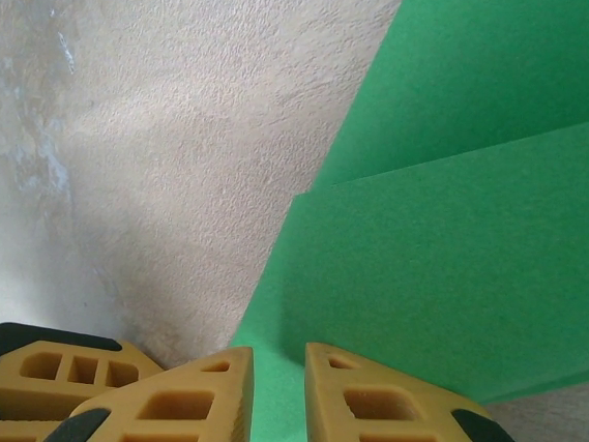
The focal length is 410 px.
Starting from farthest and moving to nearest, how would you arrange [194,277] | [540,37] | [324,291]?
[194,277] > [324,291] > [540,37]

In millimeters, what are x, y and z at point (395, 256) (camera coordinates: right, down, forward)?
(18, 6, 75)

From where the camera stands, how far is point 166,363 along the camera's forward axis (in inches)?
5.44

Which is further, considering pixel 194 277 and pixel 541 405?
pixel 194 277

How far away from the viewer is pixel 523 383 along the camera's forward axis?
7.0 centimetres

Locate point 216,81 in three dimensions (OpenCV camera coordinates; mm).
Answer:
(-18, -33, 94)

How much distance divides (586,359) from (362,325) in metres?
0.036

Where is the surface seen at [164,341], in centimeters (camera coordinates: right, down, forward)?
(-4.4, 4.0, 13.5)

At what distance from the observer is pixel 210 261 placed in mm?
112

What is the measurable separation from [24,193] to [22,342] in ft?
0.214

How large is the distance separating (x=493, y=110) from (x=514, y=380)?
0.045 m

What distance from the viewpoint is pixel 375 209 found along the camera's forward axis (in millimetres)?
75

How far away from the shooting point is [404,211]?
72mm

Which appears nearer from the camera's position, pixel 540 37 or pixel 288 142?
pixel 540 37

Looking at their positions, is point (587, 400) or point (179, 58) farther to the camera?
point (179, 58)

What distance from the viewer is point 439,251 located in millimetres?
71

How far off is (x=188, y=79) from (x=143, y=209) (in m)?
0.044

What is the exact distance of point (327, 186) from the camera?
0.265 feet

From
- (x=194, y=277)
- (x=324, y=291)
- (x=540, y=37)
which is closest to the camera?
(x=540, y=37)

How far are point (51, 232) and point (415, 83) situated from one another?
0.149m

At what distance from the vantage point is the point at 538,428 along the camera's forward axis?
0.077 metres

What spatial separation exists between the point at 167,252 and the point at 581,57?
106 millimetres

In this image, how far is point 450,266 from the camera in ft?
0.230
